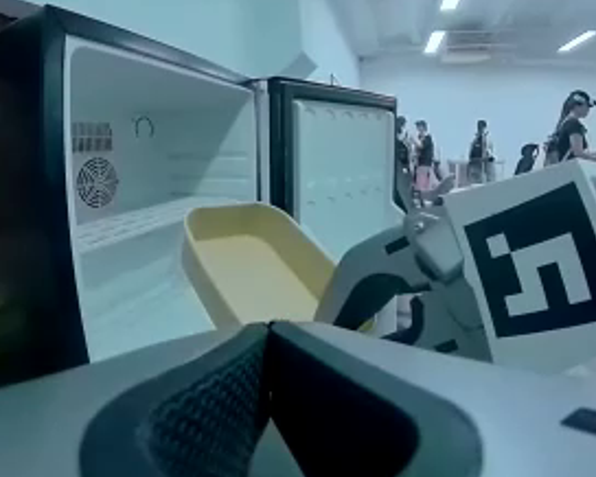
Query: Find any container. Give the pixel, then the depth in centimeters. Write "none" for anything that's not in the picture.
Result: (250,263), 29 cm
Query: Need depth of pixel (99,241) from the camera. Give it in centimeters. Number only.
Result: 33
